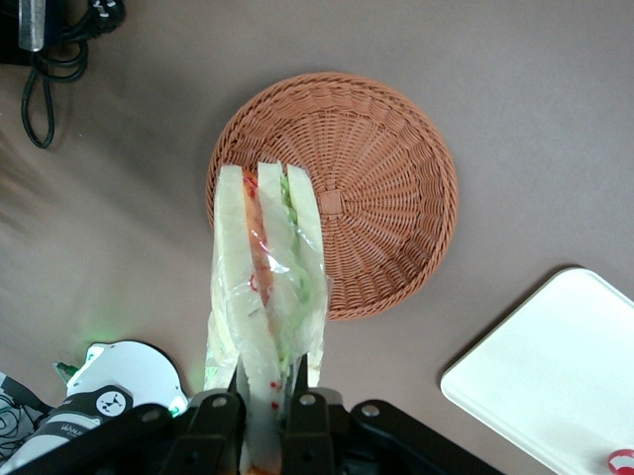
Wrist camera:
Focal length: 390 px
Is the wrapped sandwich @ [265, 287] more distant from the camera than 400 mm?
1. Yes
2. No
2.
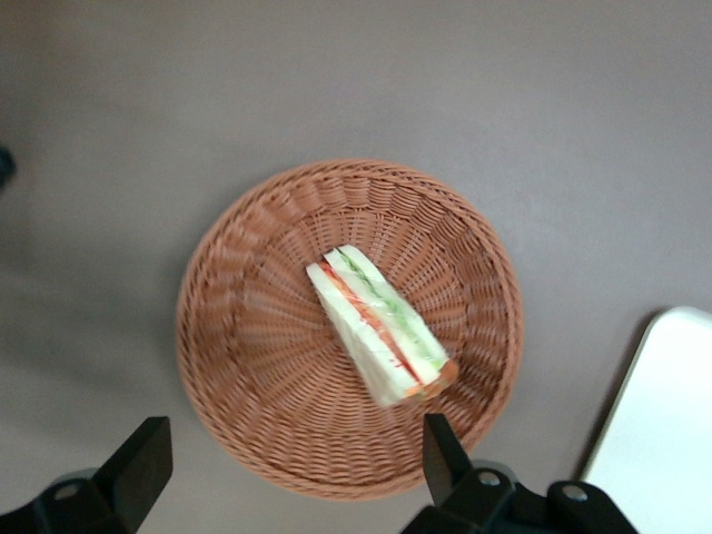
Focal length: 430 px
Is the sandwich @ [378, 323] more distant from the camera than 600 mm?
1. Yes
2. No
2.
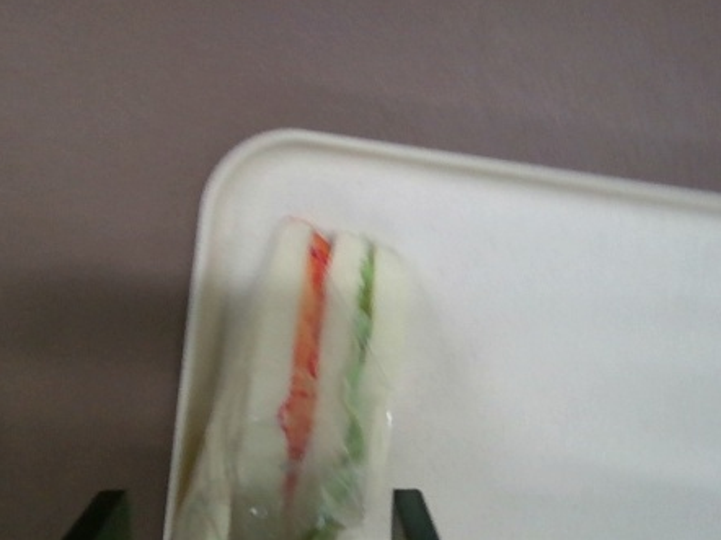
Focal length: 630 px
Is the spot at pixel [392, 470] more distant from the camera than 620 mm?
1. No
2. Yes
1.
